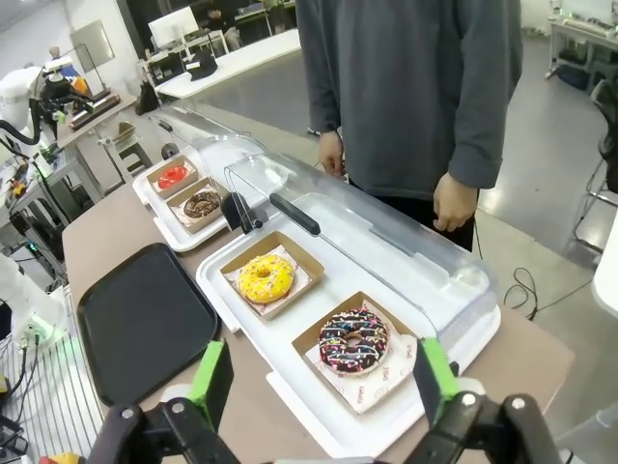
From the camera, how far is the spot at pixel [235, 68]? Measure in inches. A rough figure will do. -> 55 inches or so.
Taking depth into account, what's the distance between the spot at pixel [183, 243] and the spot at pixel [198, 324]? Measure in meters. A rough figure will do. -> Roughly 0.22 meters in a straight line.
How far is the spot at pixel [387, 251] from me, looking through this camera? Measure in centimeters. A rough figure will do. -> Around 58 centimeters.
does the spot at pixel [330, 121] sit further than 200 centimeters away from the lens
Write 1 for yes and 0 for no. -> 0
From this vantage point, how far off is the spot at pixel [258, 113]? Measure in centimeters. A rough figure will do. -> Roughly 331 centimeters from the viewpoint.
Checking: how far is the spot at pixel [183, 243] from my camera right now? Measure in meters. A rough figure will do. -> Roughly 0.71 meters from the viewpoint.
